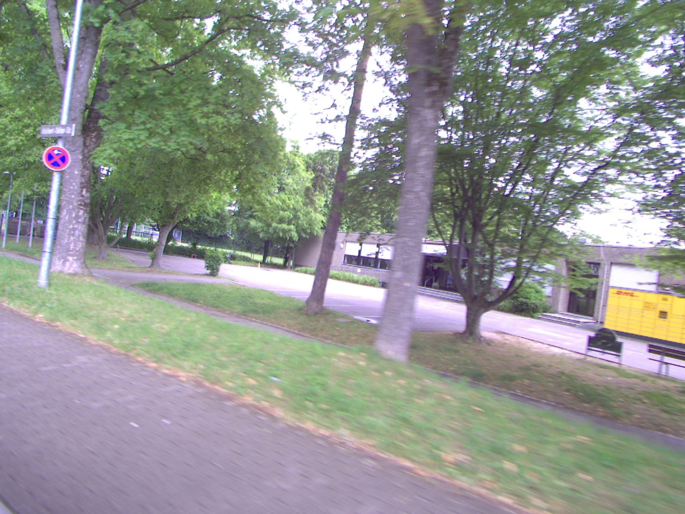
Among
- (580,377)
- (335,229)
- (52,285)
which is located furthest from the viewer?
(335,229)

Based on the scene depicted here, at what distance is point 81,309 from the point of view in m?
6.43

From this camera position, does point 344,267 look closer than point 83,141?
No

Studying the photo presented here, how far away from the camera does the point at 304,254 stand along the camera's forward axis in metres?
47.5

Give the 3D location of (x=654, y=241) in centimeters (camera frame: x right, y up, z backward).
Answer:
(877, 42, -1129)

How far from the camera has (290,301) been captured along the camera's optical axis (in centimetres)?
1754

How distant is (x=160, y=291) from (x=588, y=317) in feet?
68.5

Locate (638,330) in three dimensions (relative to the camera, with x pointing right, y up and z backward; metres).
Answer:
(12.82, -3.06, -17.38)

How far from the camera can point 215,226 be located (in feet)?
153

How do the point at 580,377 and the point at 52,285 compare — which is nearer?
the point at 52,285

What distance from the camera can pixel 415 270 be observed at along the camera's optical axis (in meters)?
5.45

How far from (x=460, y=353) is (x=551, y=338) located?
6.70m

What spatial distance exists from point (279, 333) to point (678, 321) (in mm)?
16048

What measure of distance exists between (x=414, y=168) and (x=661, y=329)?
17.1m

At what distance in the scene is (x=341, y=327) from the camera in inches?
517

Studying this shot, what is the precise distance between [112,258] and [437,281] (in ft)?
71.9

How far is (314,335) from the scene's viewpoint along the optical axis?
12247 millimetres

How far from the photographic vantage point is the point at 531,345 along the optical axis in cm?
1422

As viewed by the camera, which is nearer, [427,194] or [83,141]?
[427,194]

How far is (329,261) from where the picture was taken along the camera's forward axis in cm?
1474

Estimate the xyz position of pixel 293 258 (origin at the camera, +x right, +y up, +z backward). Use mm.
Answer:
(-5553, -234, -48695)

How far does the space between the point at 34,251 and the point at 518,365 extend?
2658cm

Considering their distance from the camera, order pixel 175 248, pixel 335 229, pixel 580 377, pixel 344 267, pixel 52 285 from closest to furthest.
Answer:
pixel 52 285
pixel 580 377
pixel 335 229
pixel 344 267
pixel 175 248
